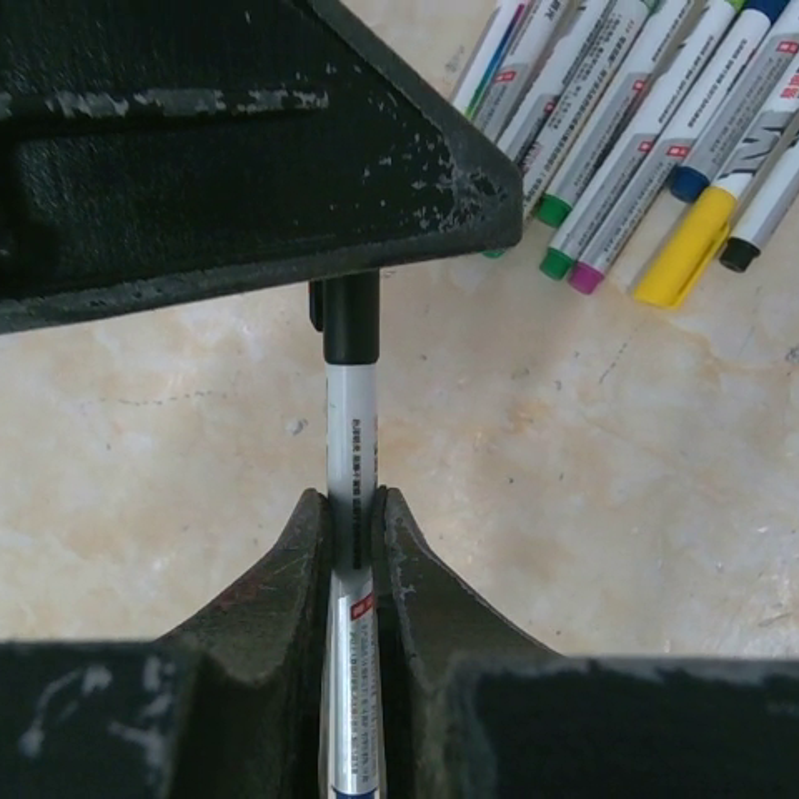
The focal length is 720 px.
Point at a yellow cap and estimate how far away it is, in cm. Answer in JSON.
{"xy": [703, 232], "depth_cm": 22.5}
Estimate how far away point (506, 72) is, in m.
0.244
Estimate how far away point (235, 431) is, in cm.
27.9
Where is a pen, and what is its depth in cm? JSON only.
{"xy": [763, 215], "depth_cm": 22.0}
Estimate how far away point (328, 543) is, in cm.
11.0
